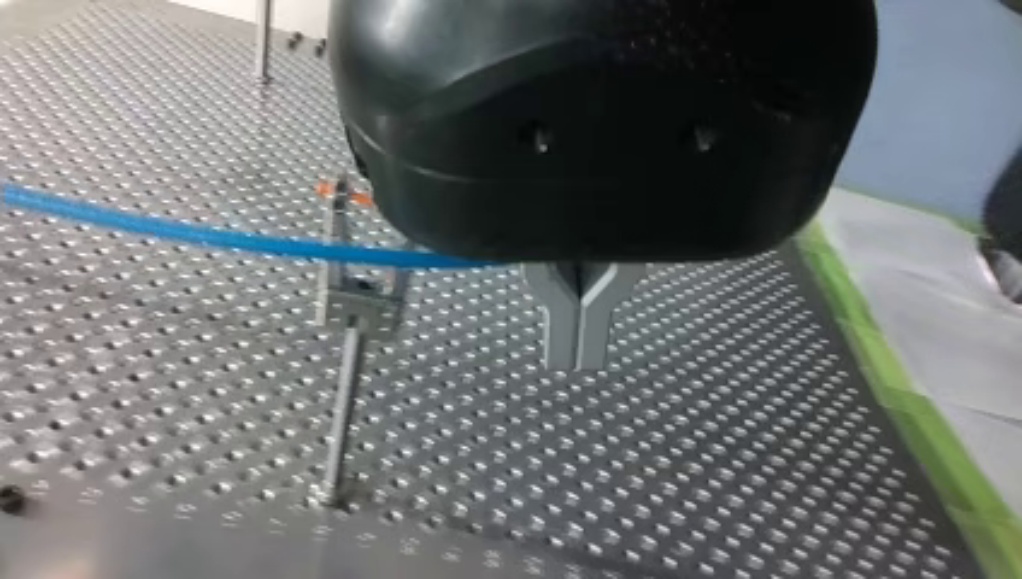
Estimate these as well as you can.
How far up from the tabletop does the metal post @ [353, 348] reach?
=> About 10.3 centimeters.
